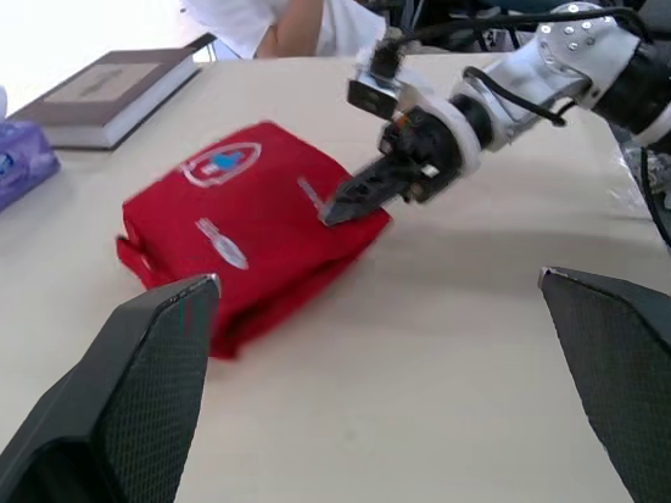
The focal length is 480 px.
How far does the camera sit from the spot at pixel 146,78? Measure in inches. 26.1
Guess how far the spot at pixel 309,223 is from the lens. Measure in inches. 13.6
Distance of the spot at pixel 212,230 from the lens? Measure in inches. 13.4
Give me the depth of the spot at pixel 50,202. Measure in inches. 19.8
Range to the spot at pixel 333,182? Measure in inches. 14.7
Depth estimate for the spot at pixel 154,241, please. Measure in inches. 13.8
